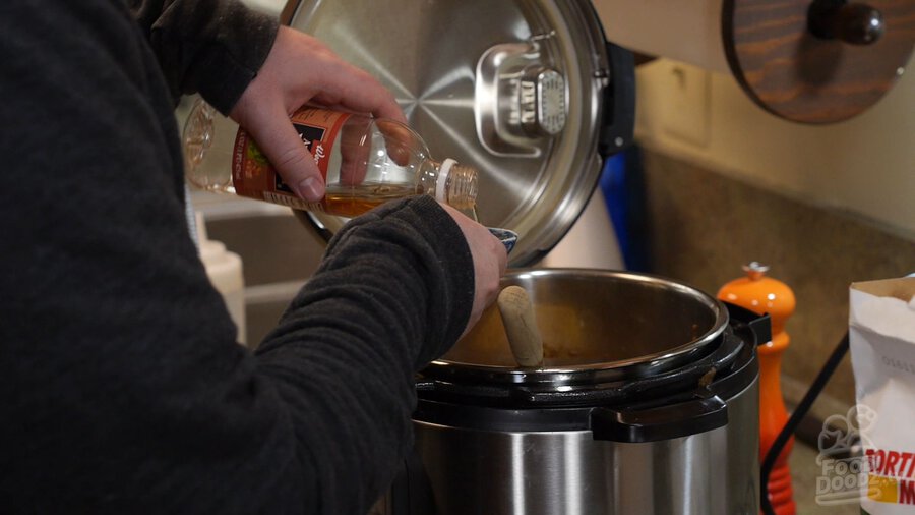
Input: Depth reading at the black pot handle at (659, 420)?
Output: Depth: 1.09 metres.
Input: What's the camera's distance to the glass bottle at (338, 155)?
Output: 1.26 metres, roughly.
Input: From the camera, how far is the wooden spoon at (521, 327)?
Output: Around 1.20 metres.
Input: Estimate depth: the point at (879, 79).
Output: Close to 1.47 metres.
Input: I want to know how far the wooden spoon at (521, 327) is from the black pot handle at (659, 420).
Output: Roughly 0.15 metres in a straight line.
